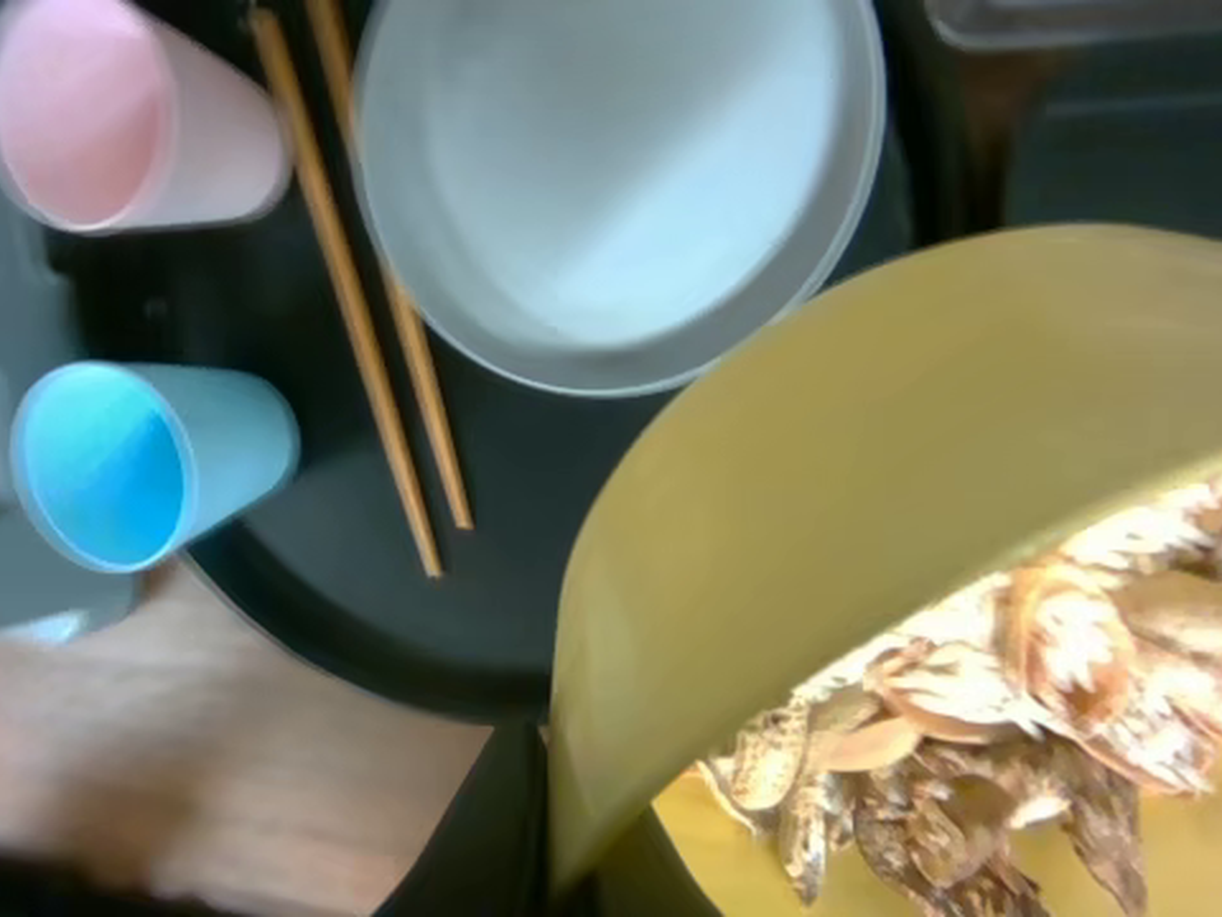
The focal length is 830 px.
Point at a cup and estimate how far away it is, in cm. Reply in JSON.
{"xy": [95, 454], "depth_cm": 32.6}
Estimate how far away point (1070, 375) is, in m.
0.066
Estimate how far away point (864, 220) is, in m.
0.286
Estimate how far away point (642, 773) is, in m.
0.066
